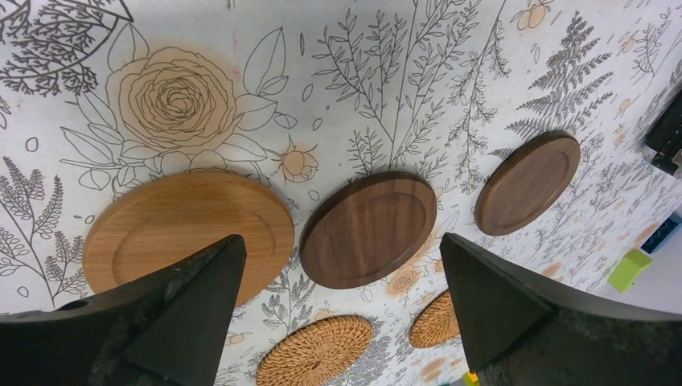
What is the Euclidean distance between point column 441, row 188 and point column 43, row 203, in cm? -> 19.2 cm.
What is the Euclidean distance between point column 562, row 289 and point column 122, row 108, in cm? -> 14.1 cm.
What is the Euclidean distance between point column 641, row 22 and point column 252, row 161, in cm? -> 23.3 cm.
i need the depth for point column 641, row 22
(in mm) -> 199 mm.
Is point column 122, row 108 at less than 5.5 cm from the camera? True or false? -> False.
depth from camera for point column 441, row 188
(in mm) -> 217 mm.
